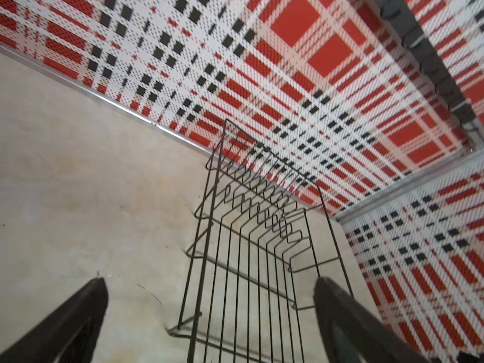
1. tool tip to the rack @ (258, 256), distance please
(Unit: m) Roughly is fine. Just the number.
0.43
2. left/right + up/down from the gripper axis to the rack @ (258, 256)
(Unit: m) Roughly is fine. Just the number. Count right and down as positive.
0.11, 0.30
